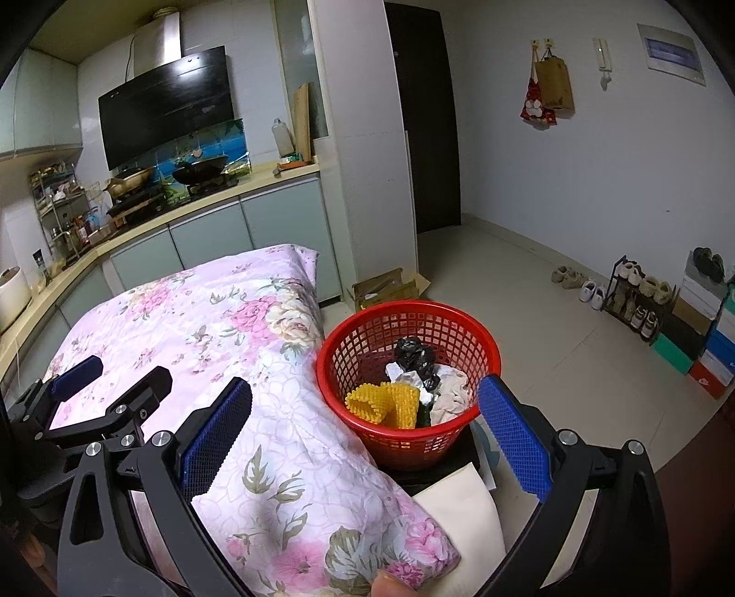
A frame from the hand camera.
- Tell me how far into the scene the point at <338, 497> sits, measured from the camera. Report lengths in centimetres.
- The depth is 17.2 cm.
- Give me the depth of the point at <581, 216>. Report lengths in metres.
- Roughly 1.339 m.
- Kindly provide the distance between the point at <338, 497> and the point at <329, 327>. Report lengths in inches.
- Close to 49.8 in.
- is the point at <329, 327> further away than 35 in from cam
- Yes
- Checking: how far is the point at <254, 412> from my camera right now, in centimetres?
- The depth is 24.2 cm.
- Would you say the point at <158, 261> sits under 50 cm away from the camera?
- No
